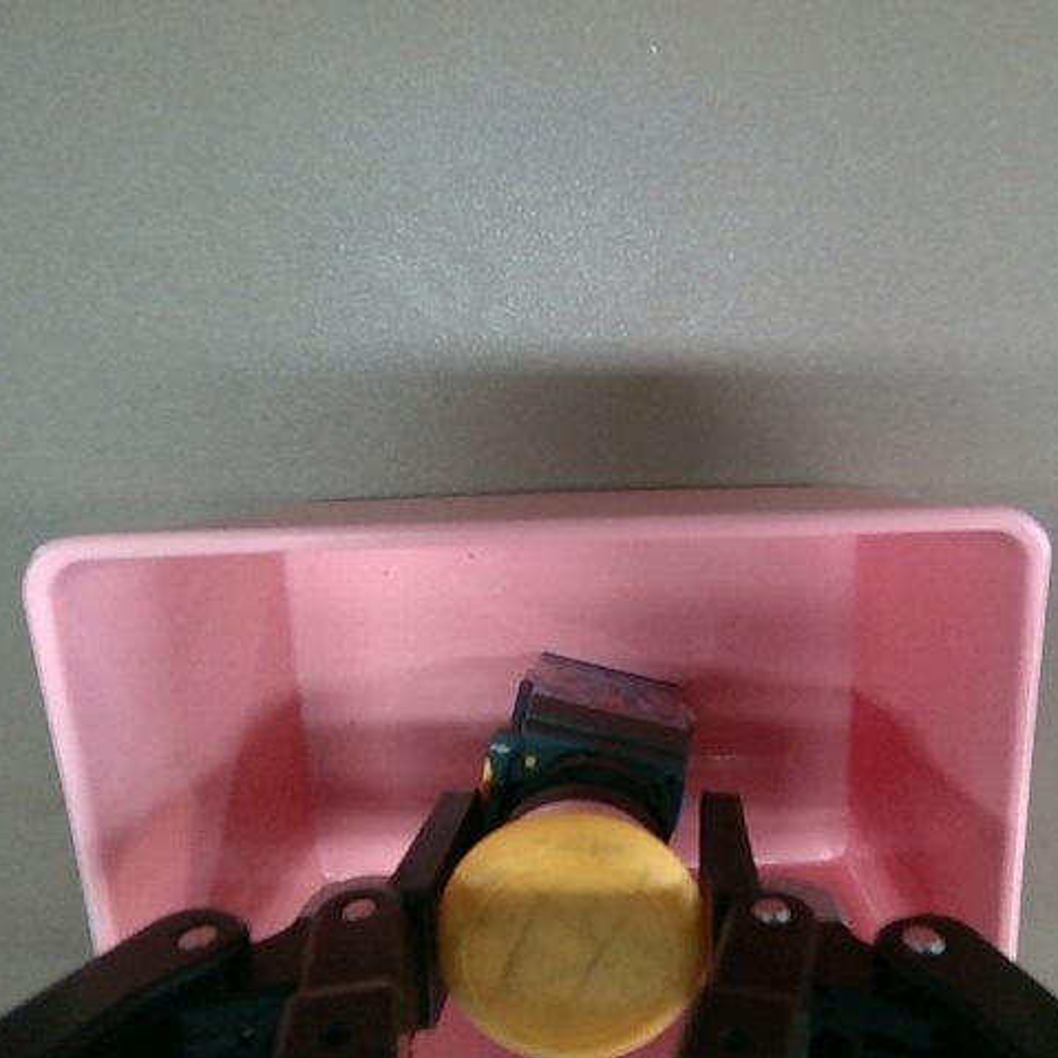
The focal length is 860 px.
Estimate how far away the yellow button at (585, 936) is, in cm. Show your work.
Actual span ≈ 3.7 cm
Opposite edges: (440, 936), (701, 936)
Apparent span = 701 - 440 = 261 px
Depth = focal length · actual span / apparent span = 860 · 3.7 / 261 = 12.2 cm
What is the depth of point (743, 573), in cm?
19.4
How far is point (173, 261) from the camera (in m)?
0.174
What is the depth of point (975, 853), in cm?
15.0
